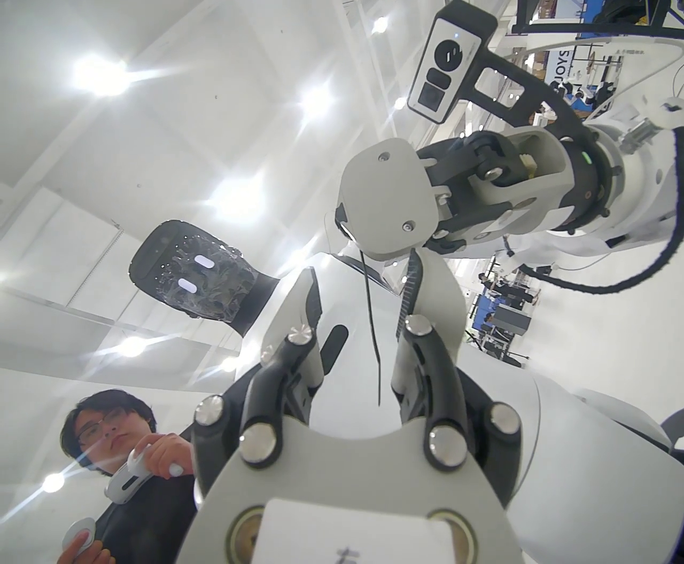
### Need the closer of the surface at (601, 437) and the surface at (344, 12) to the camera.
The surface at (601, 437).

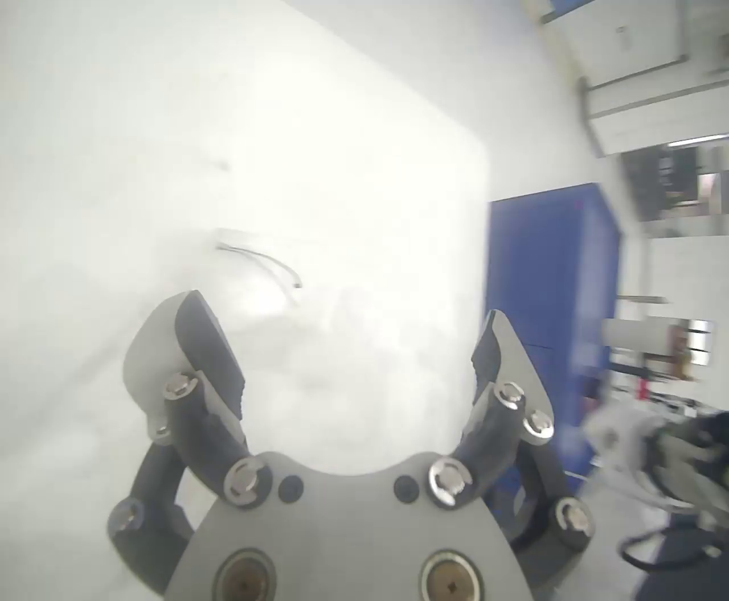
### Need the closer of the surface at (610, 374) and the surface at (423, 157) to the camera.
The surface at (423, 157).

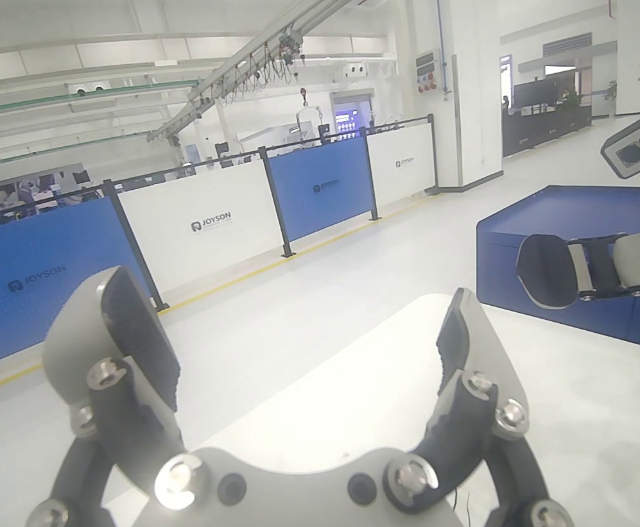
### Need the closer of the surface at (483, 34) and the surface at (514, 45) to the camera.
The surface at (483, 34).

